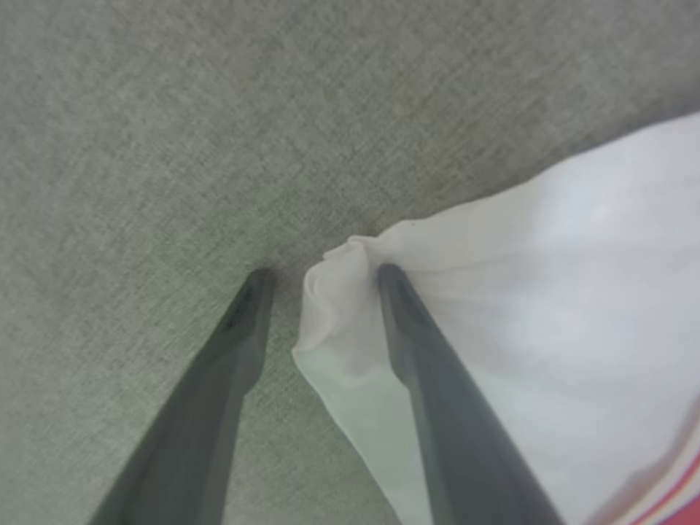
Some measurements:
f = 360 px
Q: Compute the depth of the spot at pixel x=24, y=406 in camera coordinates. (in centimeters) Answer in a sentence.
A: The spot at pixel x=24, y=406 lies at roughly 11.2 cm from the camera.
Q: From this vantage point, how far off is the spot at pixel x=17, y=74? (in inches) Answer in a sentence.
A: From the viewpoint of this photo, the spot at pixel x=17, y=74 is 3.0 in away.
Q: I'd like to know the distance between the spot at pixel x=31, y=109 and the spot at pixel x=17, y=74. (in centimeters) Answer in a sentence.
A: distance from the spot at pixel x=31, y=109 to the spot at pixel x=17, y=74 is roughly 0.8 cm
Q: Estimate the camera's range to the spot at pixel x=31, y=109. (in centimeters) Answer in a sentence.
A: From the lens, the spot at pixel x=31, y=109 is about 7.9 cm away.
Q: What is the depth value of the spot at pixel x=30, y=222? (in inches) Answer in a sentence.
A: The spot at pixel x=30, y=222 lies at roughly 3.5 in from the camera.
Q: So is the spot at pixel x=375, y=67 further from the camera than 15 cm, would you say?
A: no
